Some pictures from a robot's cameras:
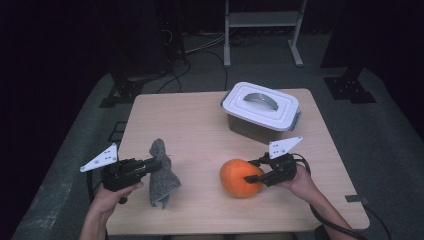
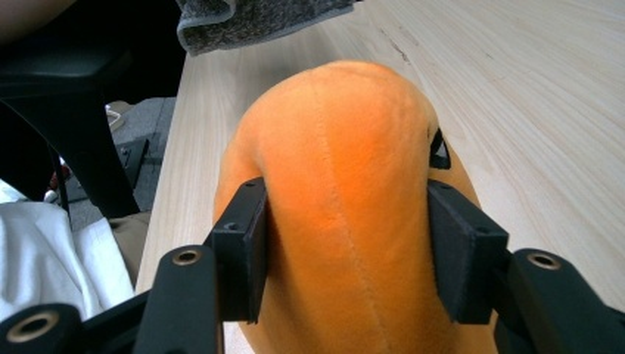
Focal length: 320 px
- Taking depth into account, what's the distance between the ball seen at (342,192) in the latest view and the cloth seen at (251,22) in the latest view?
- 0.241 metres
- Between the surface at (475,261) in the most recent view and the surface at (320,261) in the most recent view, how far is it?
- 0.034 metres
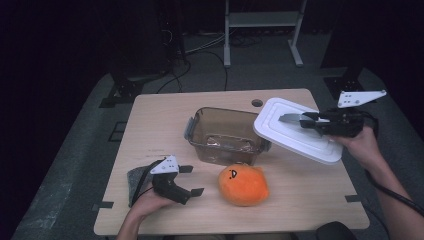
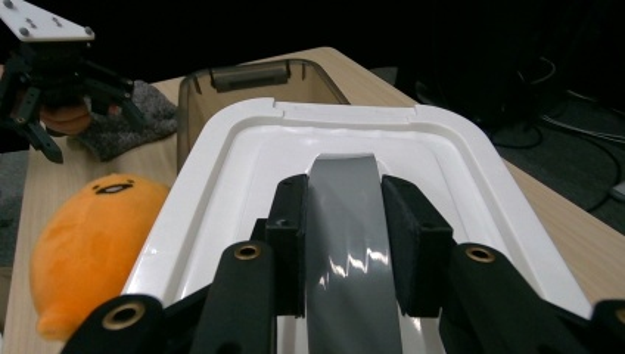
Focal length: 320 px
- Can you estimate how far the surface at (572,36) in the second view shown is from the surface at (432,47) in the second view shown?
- 0.145 metres
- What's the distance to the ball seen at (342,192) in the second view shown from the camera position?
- 0.076 metres
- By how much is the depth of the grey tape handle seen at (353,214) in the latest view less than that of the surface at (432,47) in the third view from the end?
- 0.281 metres
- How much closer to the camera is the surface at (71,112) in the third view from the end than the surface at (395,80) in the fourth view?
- 1.383 metres
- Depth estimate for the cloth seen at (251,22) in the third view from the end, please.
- 0.269 metres
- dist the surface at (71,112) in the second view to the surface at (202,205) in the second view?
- 0.270 metres
